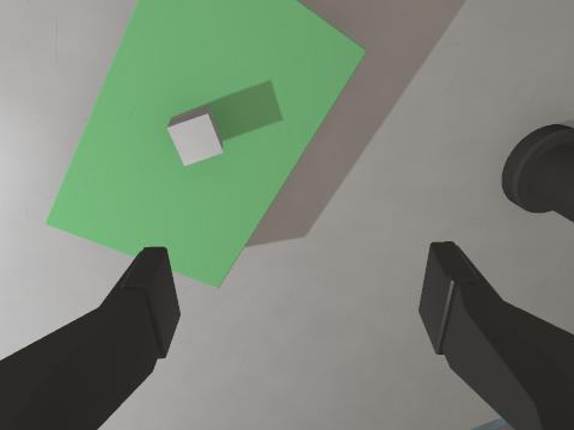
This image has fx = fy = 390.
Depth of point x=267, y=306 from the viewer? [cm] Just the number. 42.9
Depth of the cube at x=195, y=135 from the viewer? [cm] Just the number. 24.8
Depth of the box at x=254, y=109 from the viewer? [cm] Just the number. 27.3
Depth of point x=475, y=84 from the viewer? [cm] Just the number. 35.5
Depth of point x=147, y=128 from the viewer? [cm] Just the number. 26.7
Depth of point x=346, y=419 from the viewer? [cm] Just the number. 54.1
